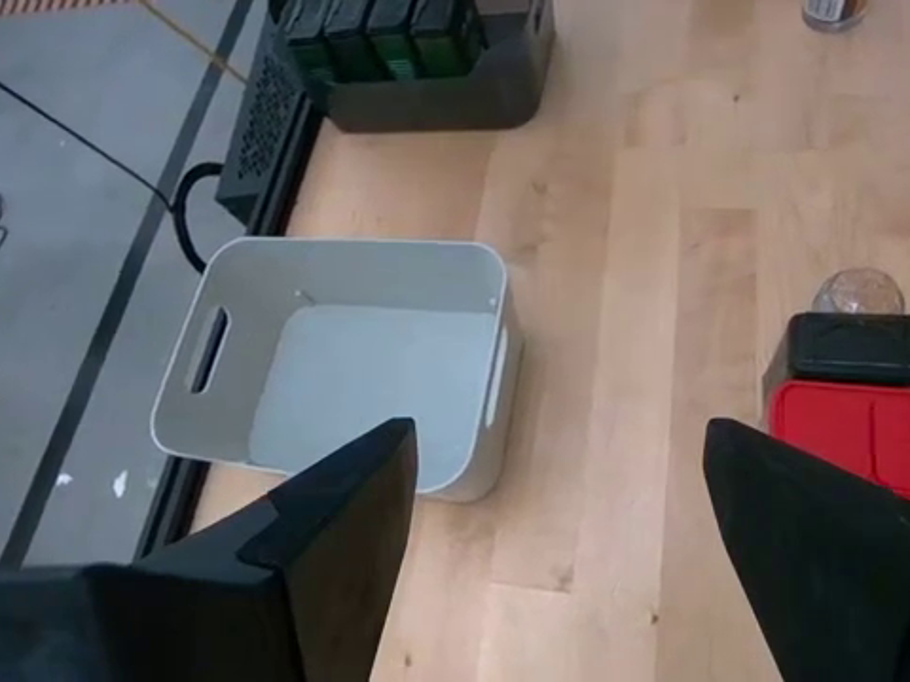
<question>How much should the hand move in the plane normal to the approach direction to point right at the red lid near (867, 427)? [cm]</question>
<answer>Right: 14.2 cm / down: 6.3 cm.</answer>
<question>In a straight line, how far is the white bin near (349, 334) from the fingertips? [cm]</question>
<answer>33.9 cm.</answer>
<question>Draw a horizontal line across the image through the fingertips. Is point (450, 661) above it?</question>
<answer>No.</answer>
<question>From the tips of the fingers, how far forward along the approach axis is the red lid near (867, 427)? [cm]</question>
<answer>13.3 cm.</answer>
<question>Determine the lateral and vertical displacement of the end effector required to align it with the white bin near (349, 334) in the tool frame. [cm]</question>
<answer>Left: 11.8 cm / down: 8.2 cm.</answer>
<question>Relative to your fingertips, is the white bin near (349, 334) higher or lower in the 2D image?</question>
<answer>Higher.</answer>
